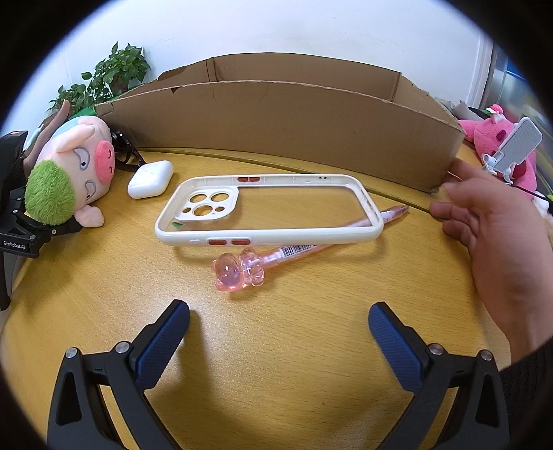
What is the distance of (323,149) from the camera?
0.589 feet

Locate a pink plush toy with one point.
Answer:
(491, 135)

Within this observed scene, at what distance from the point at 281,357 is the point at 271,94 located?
0.603ft

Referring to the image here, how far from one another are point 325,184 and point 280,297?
10.5 cm

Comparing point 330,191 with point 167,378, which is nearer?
point 167,378

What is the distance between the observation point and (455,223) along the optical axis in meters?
0.133

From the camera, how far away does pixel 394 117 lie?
4.94 inches

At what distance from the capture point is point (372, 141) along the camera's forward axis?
15.4 cm

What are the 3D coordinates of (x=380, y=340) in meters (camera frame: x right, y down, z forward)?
(0.052, 0.052, 0.090)

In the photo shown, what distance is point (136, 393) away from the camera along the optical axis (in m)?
0.040

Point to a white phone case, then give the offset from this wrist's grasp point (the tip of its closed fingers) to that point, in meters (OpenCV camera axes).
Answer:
(270, 208), offset (-0.007, -0.060, 0.034)

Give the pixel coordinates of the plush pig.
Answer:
(73,177)

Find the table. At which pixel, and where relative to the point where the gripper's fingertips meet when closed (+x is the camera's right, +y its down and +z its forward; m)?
(277, 346), offset (-0.002, 0.022, -0.025)

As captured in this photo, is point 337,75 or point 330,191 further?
point 337,75

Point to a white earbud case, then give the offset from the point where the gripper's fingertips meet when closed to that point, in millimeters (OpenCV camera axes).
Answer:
(150,179), offset (-120, -92, 38)

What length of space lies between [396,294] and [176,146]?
273mm

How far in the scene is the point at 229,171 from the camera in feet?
0.626

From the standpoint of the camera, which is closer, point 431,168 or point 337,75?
point 431,168

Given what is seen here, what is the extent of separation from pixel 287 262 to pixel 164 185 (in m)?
0.134

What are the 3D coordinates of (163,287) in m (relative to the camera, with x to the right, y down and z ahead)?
(-0.075, 0.032, 0.123)

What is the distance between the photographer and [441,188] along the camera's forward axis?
185 millimetres

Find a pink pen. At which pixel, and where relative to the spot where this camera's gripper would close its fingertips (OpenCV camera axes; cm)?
(294, 253), offset (0.9, -2.8, -0.1)

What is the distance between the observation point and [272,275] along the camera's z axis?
0.426ft
